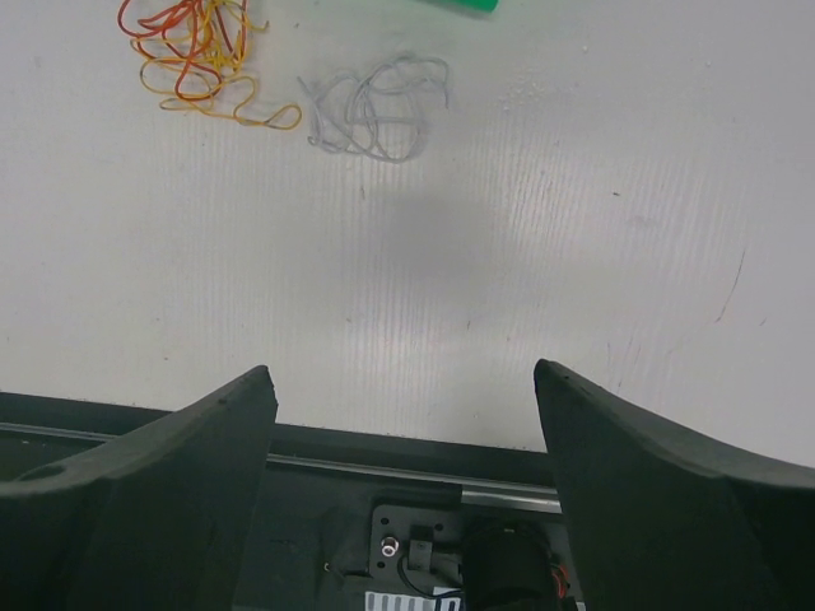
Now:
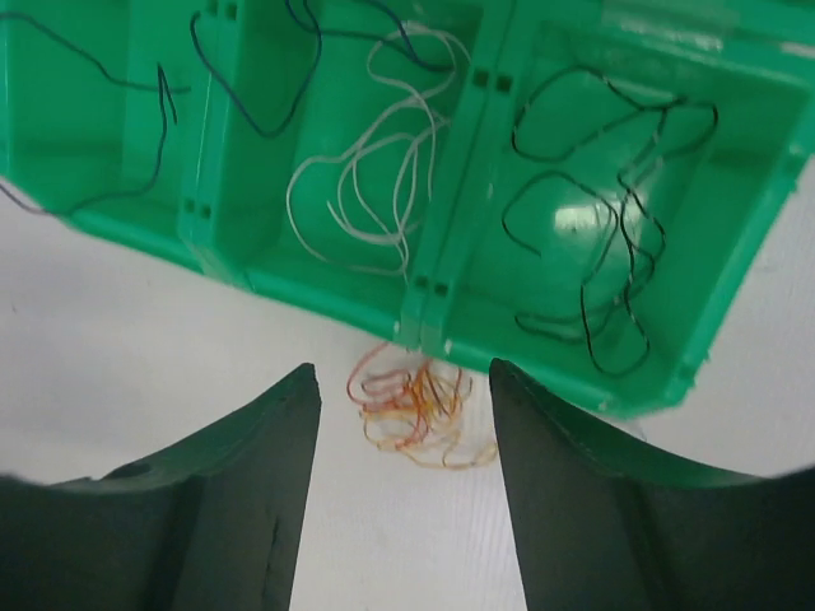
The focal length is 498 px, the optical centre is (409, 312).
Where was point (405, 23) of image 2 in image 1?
out of view
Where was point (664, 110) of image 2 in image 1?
out of view
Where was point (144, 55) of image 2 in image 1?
out of view
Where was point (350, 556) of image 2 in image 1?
[136, 269]
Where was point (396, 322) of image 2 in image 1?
out of view
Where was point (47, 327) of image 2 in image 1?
out of view
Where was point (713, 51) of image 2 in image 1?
out of view
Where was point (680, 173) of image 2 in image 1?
out of view
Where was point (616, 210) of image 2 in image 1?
out of view
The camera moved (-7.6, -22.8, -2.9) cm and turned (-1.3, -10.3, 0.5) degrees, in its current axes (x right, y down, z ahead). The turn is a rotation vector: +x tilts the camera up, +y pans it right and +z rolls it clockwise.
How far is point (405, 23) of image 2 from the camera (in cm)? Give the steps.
Match in image 1: out of view, so can't triangulate
Estimated depth: about 25.6 cm
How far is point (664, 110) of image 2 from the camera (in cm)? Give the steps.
Match in image 1: out of view, so can't triangulate
Estimated depth: about 24.5 cm
